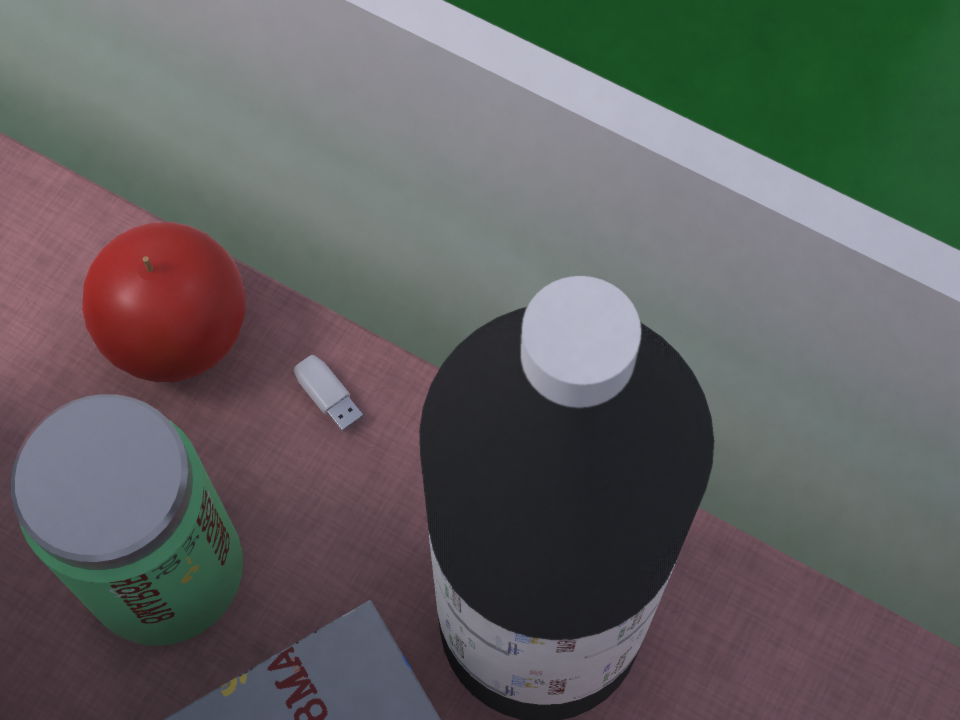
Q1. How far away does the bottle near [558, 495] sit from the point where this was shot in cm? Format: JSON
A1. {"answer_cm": 43.3}

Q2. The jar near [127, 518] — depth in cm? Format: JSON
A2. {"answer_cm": 56.7}

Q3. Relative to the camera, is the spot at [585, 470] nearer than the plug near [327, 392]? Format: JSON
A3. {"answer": true}

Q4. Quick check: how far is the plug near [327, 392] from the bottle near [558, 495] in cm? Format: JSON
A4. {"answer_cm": 29.9}

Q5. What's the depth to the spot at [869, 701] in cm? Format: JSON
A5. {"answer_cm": 67.1}

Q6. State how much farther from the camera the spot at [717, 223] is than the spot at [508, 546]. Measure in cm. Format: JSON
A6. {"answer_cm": 19.4}

